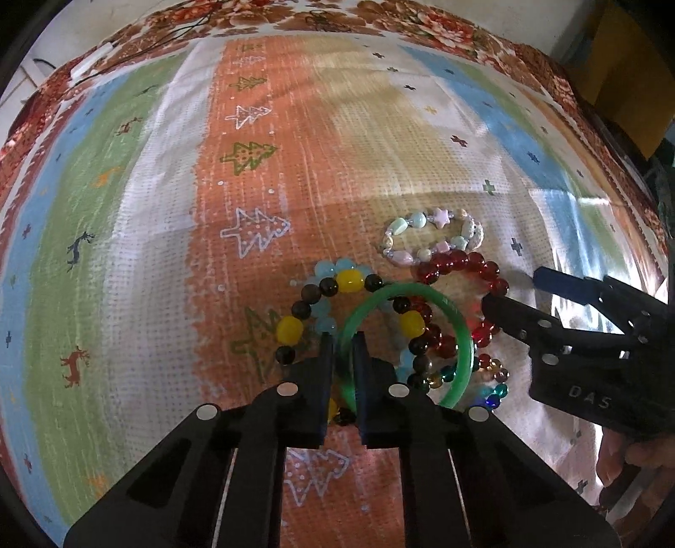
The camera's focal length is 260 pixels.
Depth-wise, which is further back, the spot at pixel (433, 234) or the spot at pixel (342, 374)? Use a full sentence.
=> Depth comparison of the spot at pixel (433, 234) and the spot at pixel (342, 374): the farther is the spot at pixel (433, 234).
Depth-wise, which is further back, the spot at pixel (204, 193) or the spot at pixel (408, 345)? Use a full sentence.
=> Depth comparison of the spot at pixel (204, 193) and the spot at pixel (408, 345): the farther is the spot at pixel (204, 193).
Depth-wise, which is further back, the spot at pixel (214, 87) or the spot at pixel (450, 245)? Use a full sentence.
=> Depth comparison of the spot at pixel (214, 87) and the spot at pixel (450, 245): the farther is the spot at pixel (214, 87).
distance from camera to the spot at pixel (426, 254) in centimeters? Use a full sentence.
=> By my estimate, the spot at pixel (426, 254) is 15.2 cm from the camera.
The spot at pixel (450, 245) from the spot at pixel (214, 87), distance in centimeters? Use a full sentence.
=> The straight-line distance between the spot at pixel (450, 245) and the spot at pixel (214, 87) is 28.8 cm.
